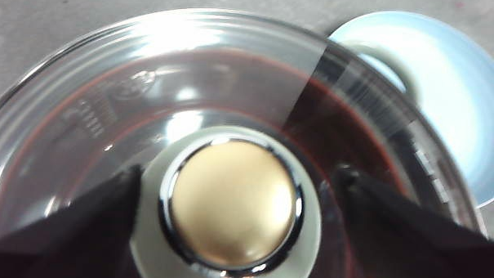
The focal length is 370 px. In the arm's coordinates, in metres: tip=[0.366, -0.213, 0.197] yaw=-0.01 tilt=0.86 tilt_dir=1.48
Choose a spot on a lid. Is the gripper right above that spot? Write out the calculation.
Lid: at (161, 91)
Going straight down, the gripper lands at: (238, 175)
Error right in the picture ≈ -0.041 m
Error up in the picture ≈ 0.071 m
Picture right, in the arm's axes = (cos(yaw), sin(yaw)) = (cos(-0.01), sin(-0.01)) = (1.000, -0.010)
Picture up, in the arm's axes = (-sin(yaw), cos(yaw)) = (0.010, 1.000)
Move = error right · picture right + error up · picture up = -0.041 · (1.000, -0.010) + 0.071 · (0.010, 1.000) = (-0.040, 0.071) m
New position = tip + move = (0.366, -0.213) + (-0.040, 0.071) = (0.326, -0.142) m
Distance to move = √((-0.040)² + 0.071²) = 0.081 m
Lined up (within 0.02 m)? 0.081 ≥ 0.02, so no
